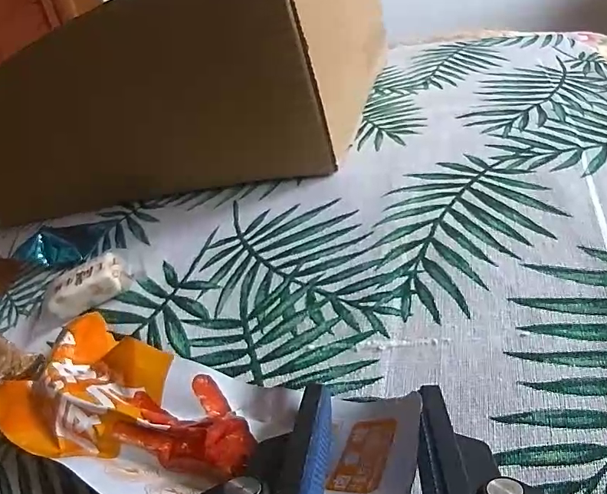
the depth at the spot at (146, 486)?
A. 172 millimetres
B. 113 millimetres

B.

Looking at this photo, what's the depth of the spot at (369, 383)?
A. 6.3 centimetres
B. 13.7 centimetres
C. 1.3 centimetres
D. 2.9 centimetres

B.

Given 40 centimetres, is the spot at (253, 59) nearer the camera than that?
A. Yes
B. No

A.

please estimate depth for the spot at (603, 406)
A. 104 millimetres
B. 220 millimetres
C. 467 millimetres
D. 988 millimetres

A.

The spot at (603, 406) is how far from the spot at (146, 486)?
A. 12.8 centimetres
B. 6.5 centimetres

A.

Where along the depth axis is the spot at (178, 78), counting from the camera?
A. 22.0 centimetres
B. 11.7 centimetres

A.

